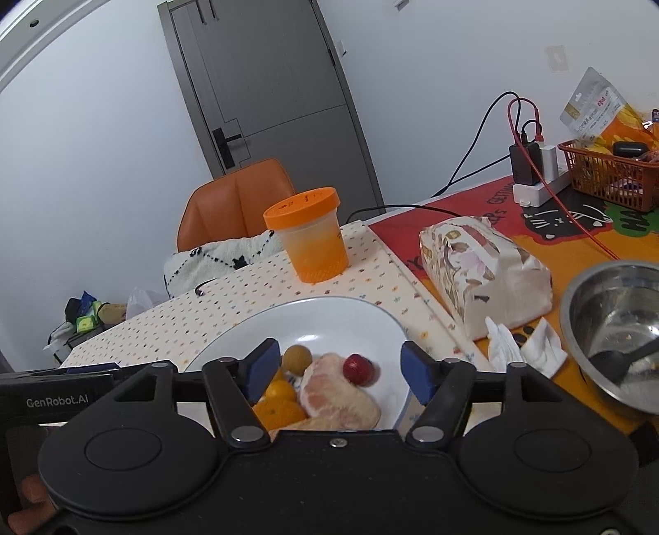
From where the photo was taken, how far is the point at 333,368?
22.7cm

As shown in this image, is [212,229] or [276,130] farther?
[276,130]

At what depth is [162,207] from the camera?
1495 millimetres

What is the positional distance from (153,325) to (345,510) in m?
0.53

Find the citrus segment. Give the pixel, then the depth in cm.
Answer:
(338, 395), 19.8 cm

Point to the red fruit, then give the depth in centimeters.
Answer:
(358,369), 21.0 centimeters

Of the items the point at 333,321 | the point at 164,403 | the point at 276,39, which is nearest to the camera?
the point at 164,403

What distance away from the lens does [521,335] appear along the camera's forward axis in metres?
0.21

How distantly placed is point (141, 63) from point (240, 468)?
1.95 meters

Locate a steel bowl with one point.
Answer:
(610,313)

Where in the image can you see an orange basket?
[610, 173]

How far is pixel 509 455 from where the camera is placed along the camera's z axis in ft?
0.15

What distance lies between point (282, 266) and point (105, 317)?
5.226 feet

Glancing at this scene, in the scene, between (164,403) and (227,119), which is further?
(227,119)

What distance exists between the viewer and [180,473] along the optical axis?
0.04 meters

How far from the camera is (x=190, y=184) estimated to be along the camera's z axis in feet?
4.93

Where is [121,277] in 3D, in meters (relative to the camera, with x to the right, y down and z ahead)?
(-1.334, 0.030, 1.547)

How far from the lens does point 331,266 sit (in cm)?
39.9

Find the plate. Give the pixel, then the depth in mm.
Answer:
[330,309], 277 mm

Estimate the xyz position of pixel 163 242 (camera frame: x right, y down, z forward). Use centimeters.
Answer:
(-100.7, -17.3, 156.2)

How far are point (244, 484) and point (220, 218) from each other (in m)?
0.99

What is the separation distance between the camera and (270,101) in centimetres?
143.6
